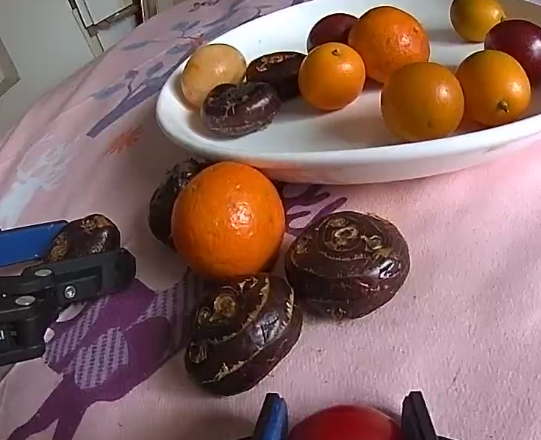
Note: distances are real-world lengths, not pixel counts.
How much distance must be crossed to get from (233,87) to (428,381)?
0.611ft

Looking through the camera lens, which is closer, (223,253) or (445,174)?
(223,253)

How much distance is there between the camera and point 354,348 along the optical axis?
14.1cm

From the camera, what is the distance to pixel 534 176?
0.173 m

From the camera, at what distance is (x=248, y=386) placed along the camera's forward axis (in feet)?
0.436

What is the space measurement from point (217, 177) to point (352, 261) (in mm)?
56

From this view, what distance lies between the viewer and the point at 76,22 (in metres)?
1.317

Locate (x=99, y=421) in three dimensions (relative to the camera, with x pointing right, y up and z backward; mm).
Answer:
(-67, -72, -150)

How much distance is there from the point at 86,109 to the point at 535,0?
43.8cm

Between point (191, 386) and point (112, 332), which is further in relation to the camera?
point (112, 332)

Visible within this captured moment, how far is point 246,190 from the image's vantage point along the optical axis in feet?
0.516

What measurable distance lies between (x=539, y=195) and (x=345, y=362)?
0.353ft

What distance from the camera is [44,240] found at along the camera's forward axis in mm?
229

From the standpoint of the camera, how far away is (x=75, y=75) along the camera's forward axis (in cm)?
53.2

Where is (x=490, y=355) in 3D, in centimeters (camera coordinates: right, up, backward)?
(6.7, -4.0, -12.1)

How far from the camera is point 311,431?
0.322 feet

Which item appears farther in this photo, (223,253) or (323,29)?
(323,29)

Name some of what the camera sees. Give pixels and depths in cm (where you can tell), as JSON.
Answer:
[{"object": "dark water chestnut", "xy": [86, 238]}, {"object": "white oval plate", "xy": [490, 146], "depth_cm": 14.5}]
